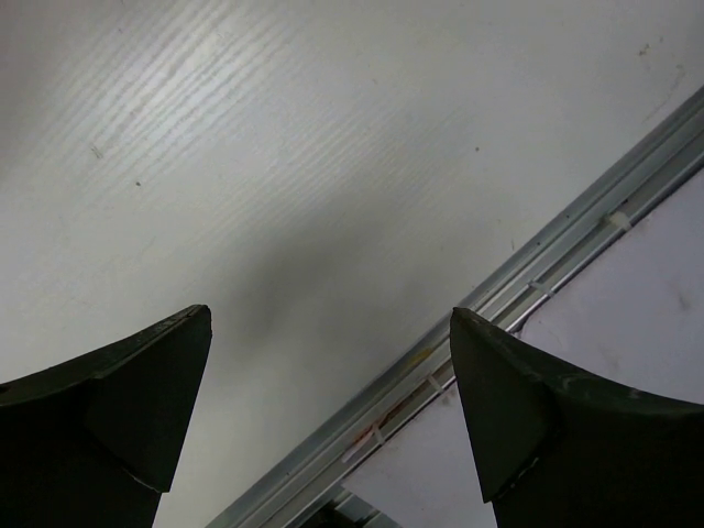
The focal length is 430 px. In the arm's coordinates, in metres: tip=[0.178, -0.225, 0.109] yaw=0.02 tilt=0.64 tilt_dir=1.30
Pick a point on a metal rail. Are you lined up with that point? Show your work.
Metal rail: pixel (292, 492)
Spot straight below the gripper: (298, 250)
Error right in the image ≈ -0.009 m
Error up in the image ≈ -0.173 m
Image right, in the arm's axes = (cos(yaw), sin(yaw)) = (cos(0.02), sin(0.02)) = (1.000, 0.020)
Image up, in the arm's axes = (-sin(yaw), cos(yaw)) = (-0.020, 1.000)
Move = error right × image right + error up × image up = -0.009 × (1.000, 0.020) + (-0.173) × (-0.020, 1.000) = (-0.006, -0.173) m
Goal = tip + move = (0.178, -0.225) + (-0.006, -0.173) = (0.172, -0.398) m
Length of the move = √((-0.006)² + (-0.173)²) = 0.173 m
Lined up (within 0.02 m)? 0.173 ≥ 0.02, so no
